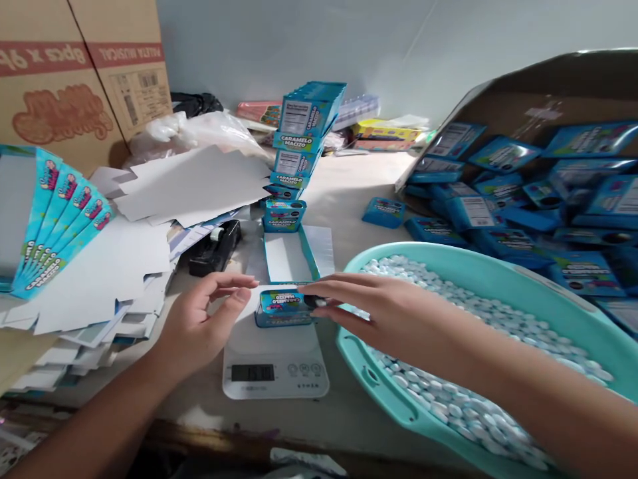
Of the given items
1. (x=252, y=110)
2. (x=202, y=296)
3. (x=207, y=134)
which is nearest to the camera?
(x=202, y=296)

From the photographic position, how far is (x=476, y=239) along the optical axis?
1.860 feet

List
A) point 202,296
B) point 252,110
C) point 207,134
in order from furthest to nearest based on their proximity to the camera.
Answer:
point 252,110, point 207,134, point 202,296

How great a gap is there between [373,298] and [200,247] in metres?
0.295

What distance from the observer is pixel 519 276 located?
0.402 metres

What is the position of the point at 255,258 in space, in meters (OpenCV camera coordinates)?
(-0.123, 0.050, 0.403)

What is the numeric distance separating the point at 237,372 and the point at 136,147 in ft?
2.083

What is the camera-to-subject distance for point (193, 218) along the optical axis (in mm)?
341

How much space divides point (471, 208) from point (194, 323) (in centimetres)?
60.4

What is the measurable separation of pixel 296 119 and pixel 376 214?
0.337 m

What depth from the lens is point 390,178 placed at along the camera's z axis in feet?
2.707

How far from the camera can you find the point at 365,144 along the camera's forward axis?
3.008ft

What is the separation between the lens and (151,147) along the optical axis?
43.2 centimetres

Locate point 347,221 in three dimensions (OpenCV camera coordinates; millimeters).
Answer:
(62, -58, 577)

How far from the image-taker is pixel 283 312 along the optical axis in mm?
228

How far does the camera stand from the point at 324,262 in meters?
0.453

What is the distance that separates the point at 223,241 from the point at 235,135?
0.408m

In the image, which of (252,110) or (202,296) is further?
(252,110)

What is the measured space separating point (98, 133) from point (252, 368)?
1.983 ft

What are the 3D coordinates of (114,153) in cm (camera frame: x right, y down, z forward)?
(-44.7, -26.2, 36.0)

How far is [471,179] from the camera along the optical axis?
28.50 inches
